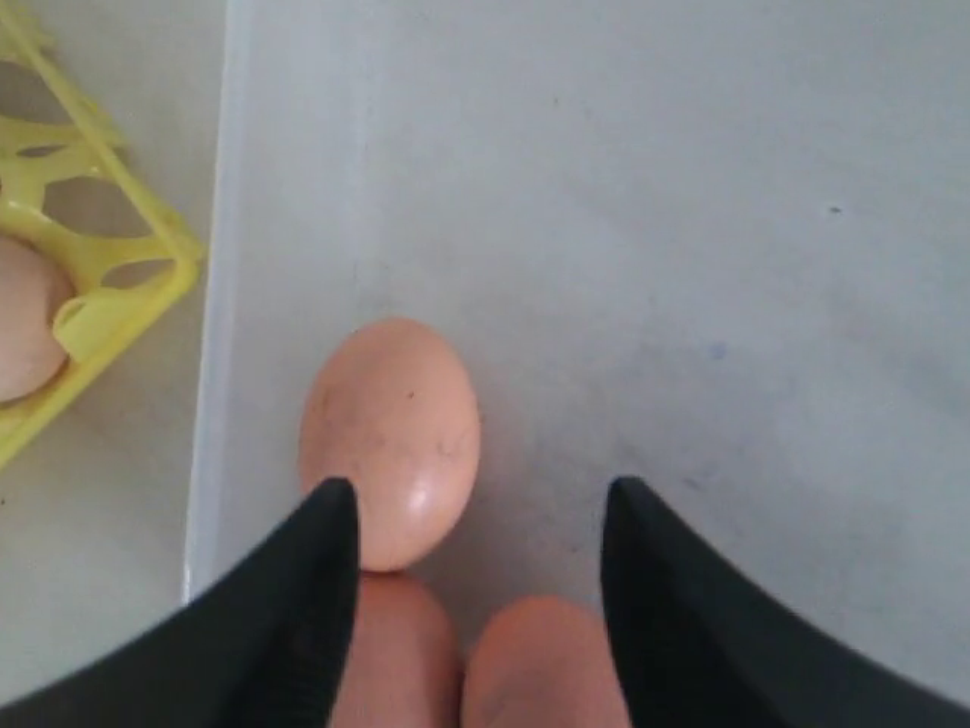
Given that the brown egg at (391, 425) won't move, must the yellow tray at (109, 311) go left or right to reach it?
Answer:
right
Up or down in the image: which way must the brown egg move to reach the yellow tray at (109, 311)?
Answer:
up
